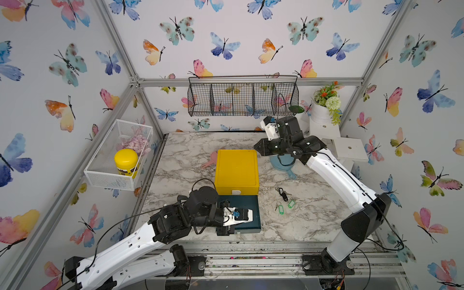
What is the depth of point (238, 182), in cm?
75.4
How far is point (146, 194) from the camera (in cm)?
98.3
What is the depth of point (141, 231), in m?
0.45
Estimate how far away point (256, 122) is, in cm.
121.5
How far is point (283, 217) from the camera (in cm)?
88.9
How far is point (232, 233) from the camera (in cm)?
52.4
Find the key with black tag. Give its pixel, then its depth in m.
(284, 194), 0.959 m
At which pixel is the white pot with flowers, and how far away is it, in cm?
(326, 108), 86.7 cm
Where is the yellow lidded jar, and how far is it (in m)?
(126, 160), 0.642 m
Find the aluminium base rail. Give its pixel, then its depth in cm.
(225, 260), 78.3 cm
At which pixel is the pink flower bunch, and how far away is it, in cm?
(139, 143), 70.4 cm
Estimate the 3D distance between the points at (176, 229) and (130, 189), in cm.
35.0
